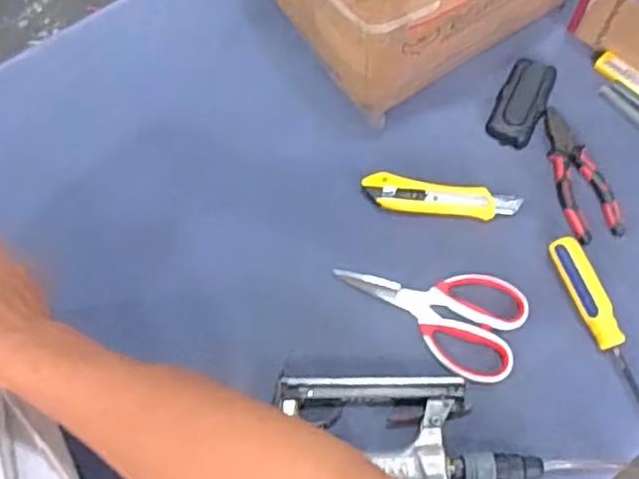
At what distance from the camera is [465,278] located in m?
0.66

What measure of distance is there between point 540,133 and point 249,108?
33.1cm

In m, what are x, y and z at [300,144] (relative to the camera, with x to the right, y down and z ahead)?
(-0.021, -0.106, 0.729)

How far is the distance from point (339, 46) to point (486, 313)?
31.0 centimetres

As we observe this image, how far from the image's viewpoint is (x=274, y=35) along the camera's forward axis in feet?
2.57

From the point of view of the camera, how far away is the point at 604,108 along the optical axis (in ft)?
2.35

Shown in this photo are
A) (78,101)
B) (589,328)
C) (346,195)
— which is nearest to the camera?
(589,328)

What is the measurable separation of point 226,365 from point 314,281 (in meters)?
0.12

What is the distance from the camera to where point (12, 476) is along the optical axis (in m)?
0.48

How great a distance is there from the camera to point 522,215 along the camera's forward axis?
26.66 inches

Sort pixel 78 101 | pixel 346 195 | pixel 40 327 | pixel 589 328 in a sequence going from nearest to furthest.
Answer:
pixel 40 327, pixel 589 328, pixel 346 195, pixel 78 101

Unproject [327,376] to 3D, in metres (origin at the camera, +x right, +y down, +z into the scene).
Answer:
(0.008, 0.131, 0.630)

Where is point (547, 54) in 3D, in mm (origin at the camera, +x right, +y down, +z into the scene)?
(269, -218, 752)

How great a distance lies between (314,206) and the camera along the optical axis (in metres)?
0.70

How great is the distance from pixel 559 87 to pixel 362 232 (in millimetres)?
285

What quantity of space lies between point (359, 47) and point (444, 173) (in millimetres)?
167

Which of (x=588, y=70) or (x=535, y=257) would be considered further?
(x=588, y=70)

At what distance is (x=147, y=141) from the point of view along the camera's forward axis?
0.75m

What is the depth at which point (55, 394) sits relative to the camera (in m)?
0.38

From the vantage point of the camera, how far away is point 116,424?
359 mm

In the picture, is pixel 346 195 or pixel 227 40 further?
pixel 227 40

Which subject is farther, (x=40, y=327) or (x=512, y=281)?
(x=512, y=281)

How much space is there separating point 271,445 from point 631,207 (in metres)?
0.52
